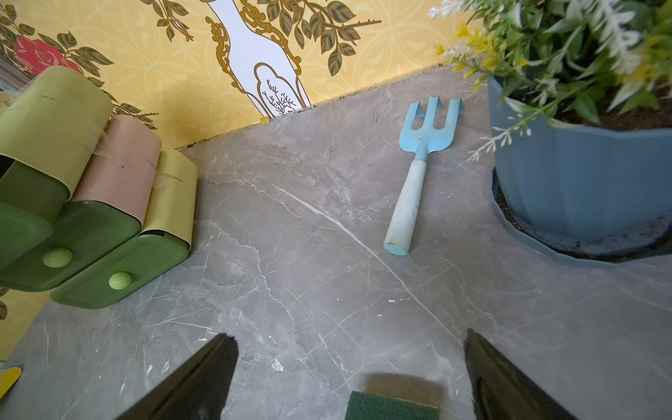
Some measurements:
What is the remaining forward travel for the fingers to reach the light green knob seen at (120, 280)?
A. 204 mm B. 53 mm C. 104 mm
A
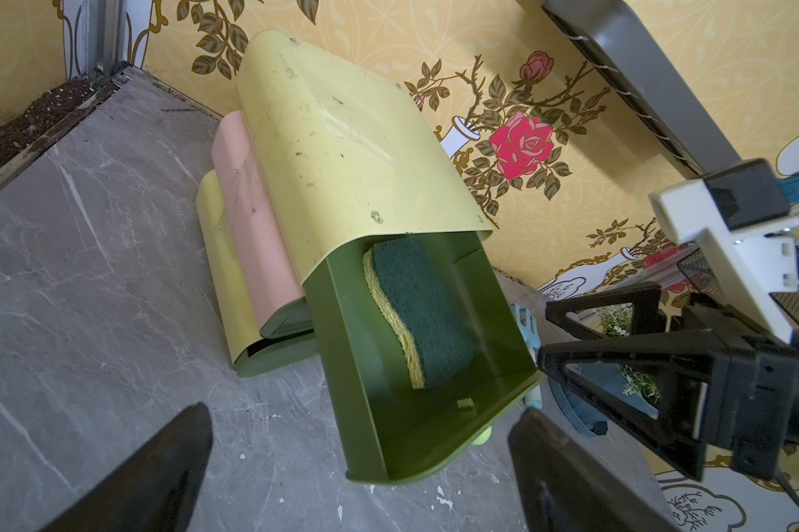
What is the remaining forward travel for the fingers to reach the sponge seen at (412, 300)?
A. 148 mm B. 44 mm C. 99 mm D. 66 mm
A
